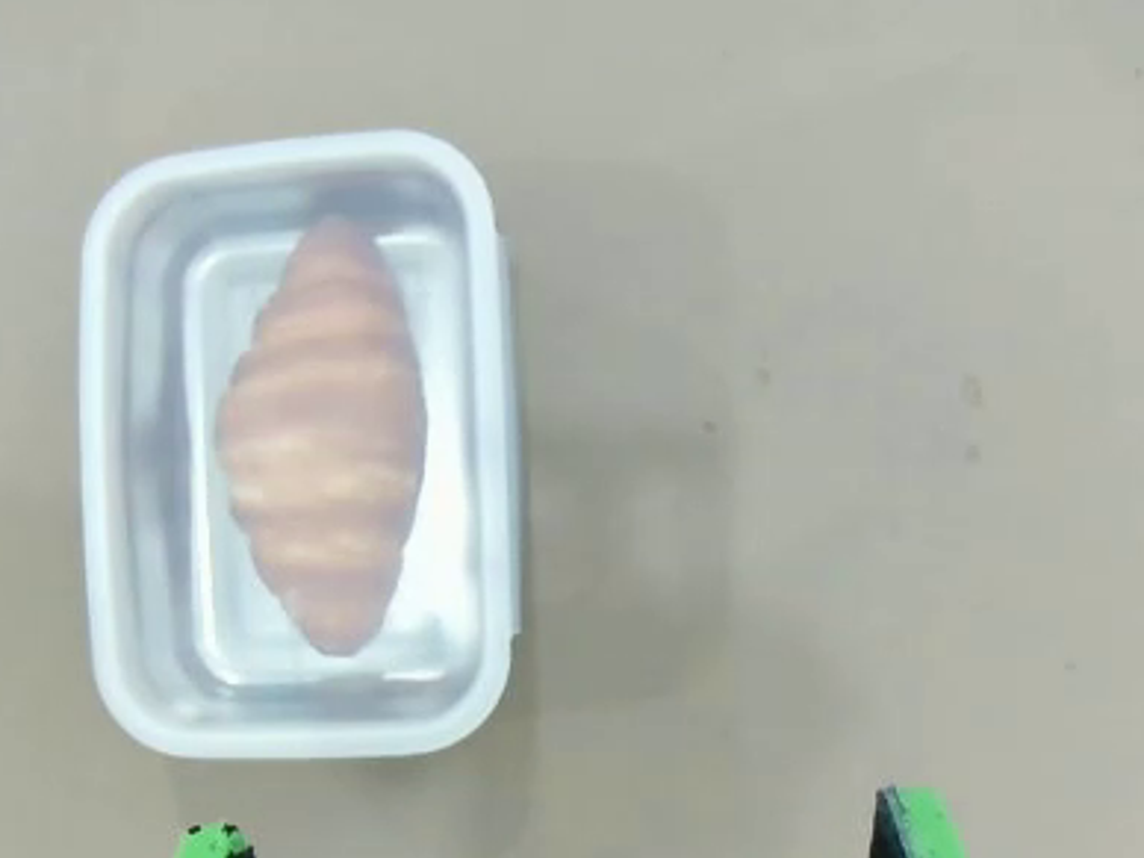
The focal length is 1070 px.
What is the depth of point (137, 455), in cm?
36.7
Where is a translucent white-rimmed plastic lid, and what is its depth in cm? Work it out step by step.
Pixel: (207, 667)
Edge pixels: (84, 453), (517, 440)
Span in pixels = sqrt((517 - 84)^2 + (453 - 440)^2) = 433 px
True span: about 15.2 cm
Distance = focal length * true span / span in pixels = 1070 * 15.2 / 433 = 37.6 cm
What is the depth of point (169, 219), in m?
0.362
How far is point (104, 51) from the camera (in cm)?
35.8
